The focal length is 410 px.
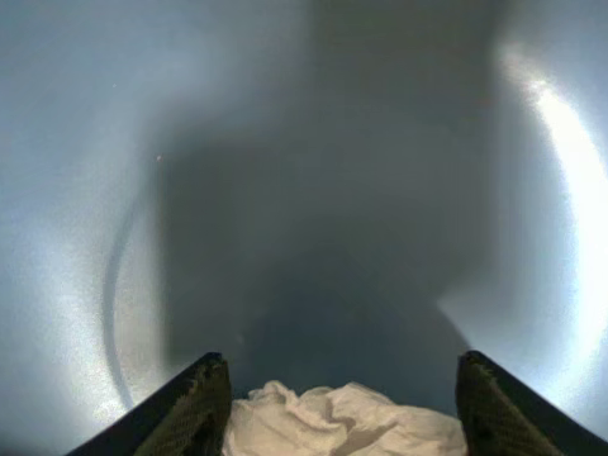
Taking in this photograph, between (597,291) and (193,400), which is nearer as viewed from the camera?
(193,400)

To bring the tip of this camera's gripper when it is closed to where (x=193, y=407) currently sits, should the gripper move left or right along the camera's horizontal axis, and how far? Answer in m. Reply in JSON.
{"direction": "left", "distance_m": 0.028}

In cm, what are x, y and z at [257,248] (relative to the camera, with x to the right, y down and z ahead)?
(-1.2, 0.5, 10.8)

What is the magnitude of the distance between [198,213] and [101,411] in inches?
2.17

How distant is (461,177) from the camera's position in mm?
110

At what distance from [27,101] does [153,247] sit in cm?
4.3

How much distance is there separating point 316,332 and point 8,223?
7.8 cm

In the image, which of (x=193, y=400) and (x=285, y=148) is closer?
(x=193, y=400)

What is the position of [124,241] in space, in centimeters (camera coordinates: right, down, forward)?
(-4.3, 0.3, 10.4)

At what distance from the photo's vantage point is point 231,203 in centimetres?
10.6

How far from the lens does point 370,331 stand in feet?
0.37

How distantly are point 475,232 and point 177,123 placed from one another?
83 millimetres

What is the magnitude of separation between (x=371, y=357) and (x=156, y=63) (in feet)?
0.31

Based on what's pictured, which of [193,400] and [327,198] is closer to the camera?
[193,400]

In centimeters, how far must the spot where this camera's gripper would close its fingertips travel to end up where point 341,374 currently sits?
2.0

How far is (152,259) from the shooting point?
0.10m

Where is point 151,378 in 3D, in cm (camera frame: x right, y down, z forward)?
(-3.8, 3.8, 10.7)

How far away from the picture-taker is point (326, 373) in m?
0.11

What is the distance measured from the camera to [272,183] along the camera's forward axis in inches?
4.21

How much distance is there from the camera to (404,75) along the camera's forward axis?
10.8 centimetres

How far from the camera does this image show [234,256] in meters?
0.11

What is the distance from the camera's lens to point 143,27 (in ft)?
0.33

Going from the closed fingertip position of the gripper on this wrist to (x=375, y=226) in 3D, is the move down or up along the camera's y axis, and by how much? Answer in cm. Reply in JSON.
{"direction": "up", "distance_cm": 3.4}

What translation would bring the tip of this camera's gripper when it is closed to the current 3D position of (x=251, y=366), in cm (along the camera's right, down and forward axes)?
(-2.1, 0.3, 1.6)

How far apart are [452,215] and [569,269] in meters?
0.03
